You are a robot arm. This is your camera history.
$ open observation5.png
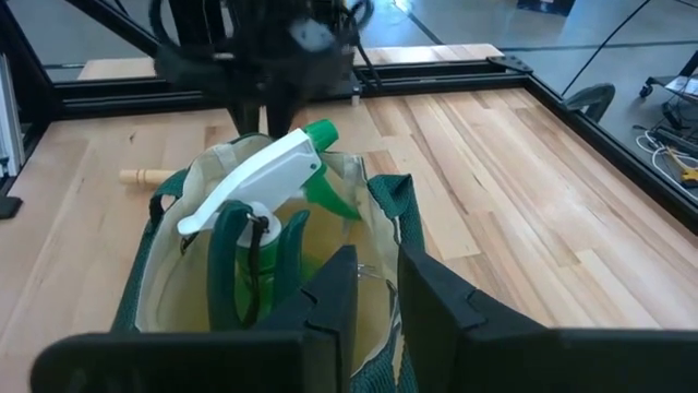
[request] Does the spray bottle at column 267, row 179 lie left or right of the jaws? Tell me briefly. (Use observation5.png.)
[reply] Left, no doubt.
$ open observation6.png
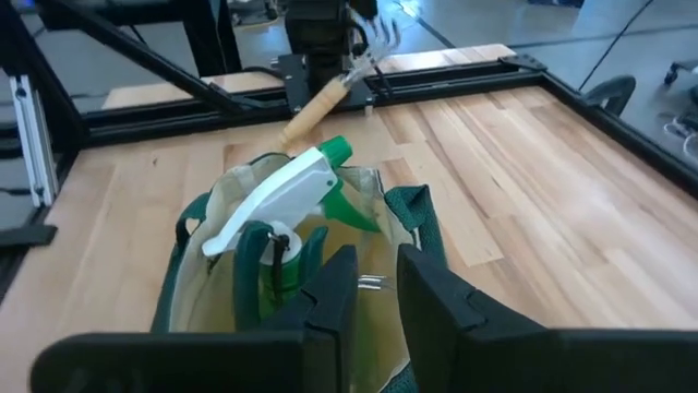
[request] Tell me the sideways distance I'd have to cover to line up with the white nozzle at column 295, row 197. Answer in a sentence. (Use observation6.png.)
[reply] I'd say 1.5 inches to the left.
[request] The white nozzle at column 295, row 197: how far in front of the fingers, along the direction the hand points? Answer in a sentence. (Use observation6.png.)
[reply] The white nozzle at column 295, row 197 is 3.2 inches ahead.
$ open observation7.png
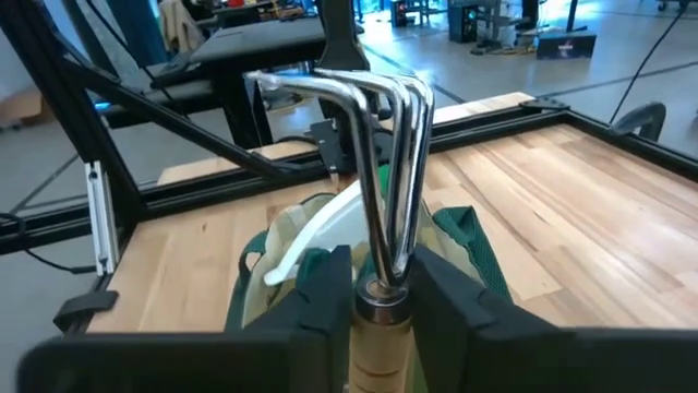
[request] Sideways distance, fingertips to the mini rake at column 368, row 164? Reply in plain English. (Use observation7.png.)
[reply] Roughly 0.2 inches to the left for the mini rake at column 368, row 164.
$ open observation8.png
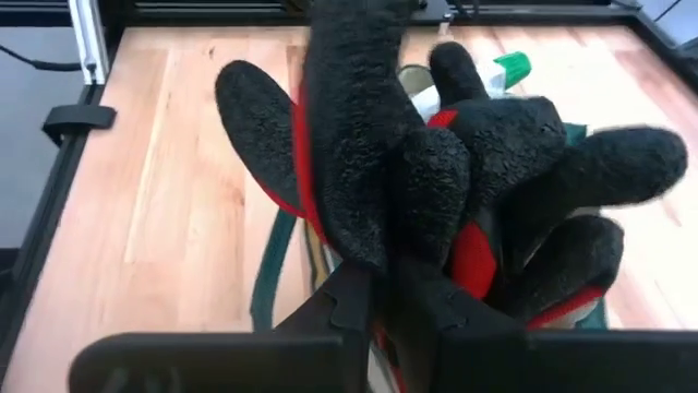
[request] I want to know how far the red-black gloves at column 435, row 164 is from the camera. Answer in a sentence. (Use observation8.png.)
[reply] The red-black gloves at column 435, row 164 sit about 3.6 inches away.
